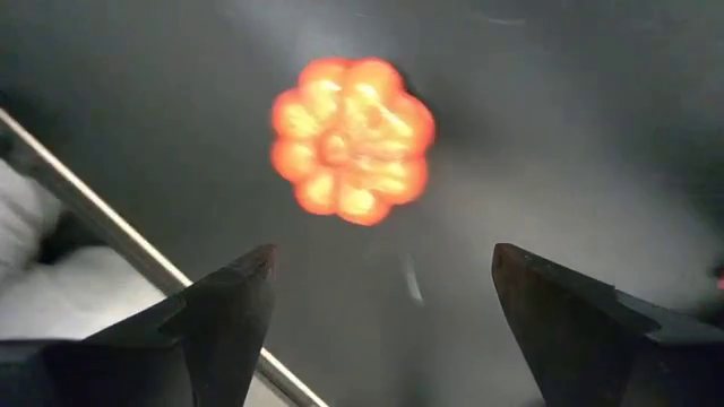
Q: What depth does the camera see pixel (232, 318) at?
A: approximately 7.5 centimeters
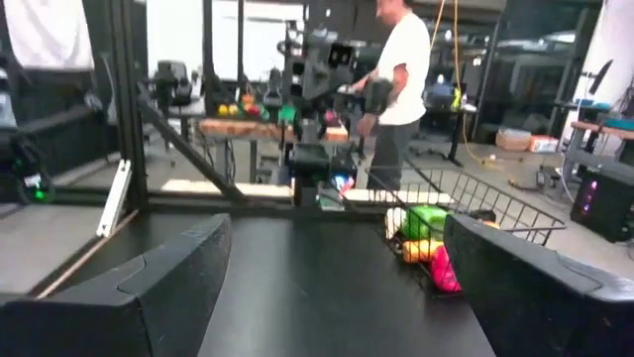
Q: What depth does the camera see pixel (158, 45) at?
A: approximately 319.0 centimeters
